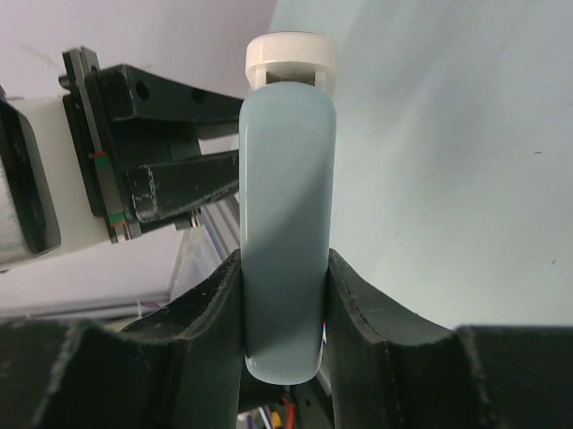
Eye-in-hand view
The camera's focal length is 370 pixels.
(1) Can you tell me whether the spot at pixel (125, 88) or the spot at pixel (563, 30) is closer to the camera?
Solution: The spot at pixel (125, 88).
(2) how much behind the spot at pixel (255, 110) is the spot at pixel (181, 74)
I need it in inches.
Solution: 13.5 inches.
(3) The spot at pixel (34, 197) is how far from the camera in inches?
Solution: 4.9 inches.
(4) For this image, determine the depth of the spot at pixel (544, 82). I need it in inches.
Solution: 7.3 inches.
(5) From the camera, how far is the spot at pixel (138, 54) in inches?
Solution: 16.3 inches.
(6) For the log: distance between the spot at pixel (181, 74) and the spot at pixel (544, 82) in inches?
Solution: 15.1 inches.
(7) Tell me the distance between the spot at pixel (563, 30) and the spot at pixel (34, 197). I need it in inches.
Solution: 9.5 inches.
